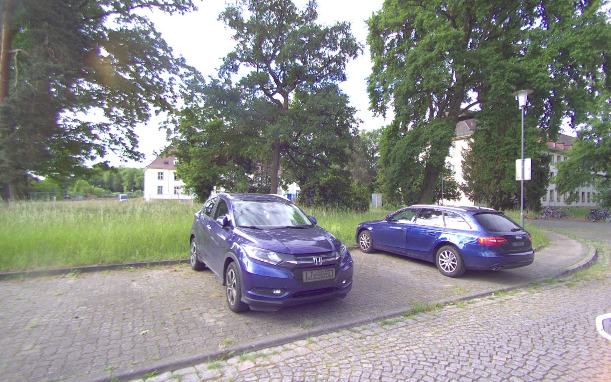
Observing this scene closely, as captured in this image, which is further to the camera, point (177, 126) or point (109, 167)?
point (177, 126)

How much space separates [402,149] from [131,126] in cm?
2140

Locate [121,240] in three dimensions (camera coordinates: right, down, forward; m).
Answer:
(-4.31, 1.06, 7.25)

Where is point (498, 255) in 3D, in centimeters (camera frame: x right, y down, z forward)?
(357, 113, 588)

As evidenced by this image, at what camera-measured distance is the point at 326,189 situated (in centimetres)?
3083

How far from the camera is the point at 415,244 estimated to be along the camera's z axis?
732 centimetres

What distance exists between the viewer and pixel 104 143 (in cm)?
2649

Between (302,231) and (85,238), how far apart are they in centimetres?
539

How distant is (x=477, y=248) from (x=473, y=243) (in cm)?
12

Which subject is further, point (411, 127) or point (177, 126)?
point (177, 126)

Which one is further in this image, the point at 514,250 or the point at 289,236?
the point at 514,250

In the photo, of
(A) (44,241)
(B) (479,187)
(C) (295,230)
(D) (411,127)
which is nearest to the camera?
(C) (295,230)

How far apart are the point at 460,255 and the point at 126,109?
23.9m

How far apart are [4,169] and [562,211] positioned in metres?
46.2

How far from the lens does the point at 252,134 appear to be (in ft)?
80.7

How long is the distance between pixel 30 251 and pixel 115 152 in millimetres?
23777

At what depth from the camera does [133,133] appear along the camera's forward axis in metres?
25.2

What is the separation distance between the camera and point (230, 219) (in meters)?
4.84

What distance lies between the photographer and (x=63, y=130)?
22470mm

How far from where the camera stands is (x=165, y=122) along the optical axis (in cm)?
4880

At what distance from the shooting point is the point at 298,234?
14.7 feet

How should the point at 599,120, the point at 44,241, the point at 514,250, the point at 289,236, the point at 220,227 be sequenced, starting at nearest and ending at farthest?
the point at 289,236 → the point at 220,227 → the point at 514,250 → the point at 44,241 → the point at 599,120

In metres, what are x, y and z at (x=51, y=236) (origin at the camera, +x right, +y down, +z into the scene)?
(-5.40, 0.88, 6.60)
